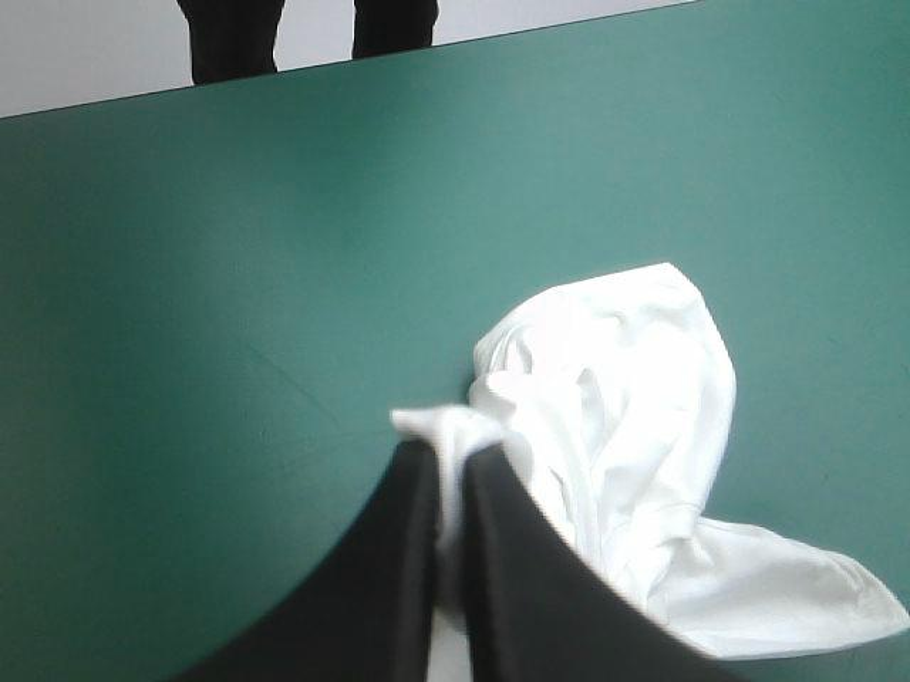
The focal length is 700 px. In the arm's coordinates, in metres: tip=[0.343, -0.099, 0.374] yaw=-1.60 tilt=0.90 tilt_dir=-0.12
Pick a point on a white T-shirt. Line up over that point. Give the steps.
White T-shirt: pixel (626, 405)
Spot straight below the gripper: (398, 651)
Error right in the image: about 0.136 m
Error up in the image: about 0.129 m
Image right, in the arm's axes = (cos(yaw), sin(yaw)) = (cos(-1.60), sin(-1.60)) = (-0.029, -1.000)
Image up, in the arm's axes = (-sin(yaw), cos(yaw)) = (1.000, -0.029)
Move = error right * image right + error up * image up = 0.136 * (-0.029, -1.000) + 0.129 * (1.000, -0.029) = (0.125, -0.140) m
New position = tip + move = (0.343, -0.099) + (0.125, -0.140) = (0.468, -0.239) m
Length of the move = sqrt(0.125^2 + (-0.140)^2) = 0.188 m
Lined up before the move (within 0.02 m)? 0.188 >= 0.02, so no
